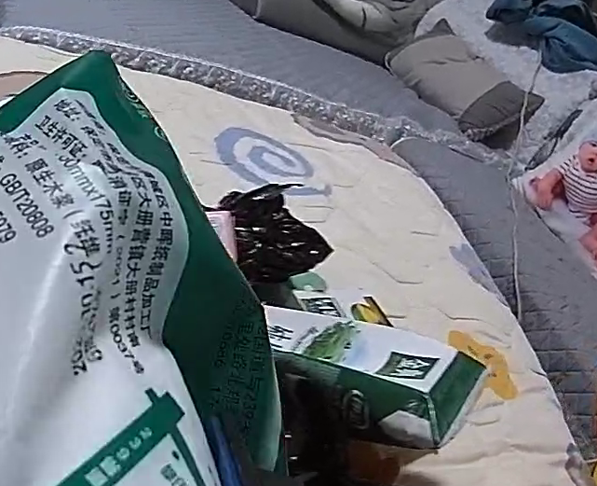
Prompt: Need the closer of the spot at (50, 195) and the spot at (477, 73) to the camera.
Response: the spot at (50, 195)

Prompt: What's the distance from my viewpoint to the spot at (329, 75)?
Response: 1.57 metres

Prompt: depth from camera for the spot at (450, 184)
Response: 1.25 metres

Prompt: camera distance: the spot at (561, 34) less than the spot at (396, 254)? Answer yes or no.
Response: no

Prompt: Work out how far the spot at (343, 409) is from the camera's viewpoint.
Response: 0.24 metres

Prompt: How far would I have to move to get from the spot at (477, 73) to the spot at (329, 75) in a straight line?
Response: 0.59 metres

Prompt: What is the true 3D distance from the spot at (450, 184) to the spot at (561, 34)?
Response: 0.92 metres

